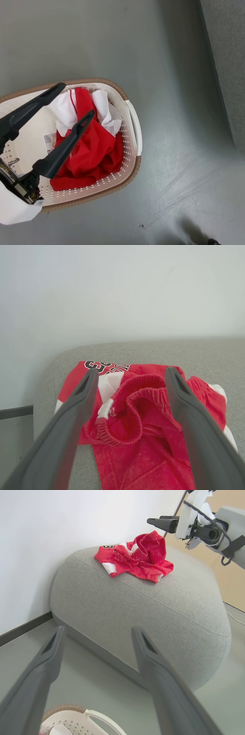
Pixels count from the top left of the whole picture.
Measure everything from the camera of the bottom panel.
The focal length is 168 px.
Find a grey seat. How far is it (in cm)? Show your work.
Pixel: (156, 602)
Opposite edges: (70, 555), (223, 660)
Apparent size = √((223 − 70)² + (660 − 555)²) = 186 px
Actual size ≈ 52.8 cm
Distance = focal length × actual size / apparent size = 168 × 52.8 / 186 = 47.7 cm
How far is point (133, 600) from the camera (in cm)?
45.7
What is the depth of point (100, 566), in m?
0.496
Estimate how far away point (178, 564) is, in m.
0.678
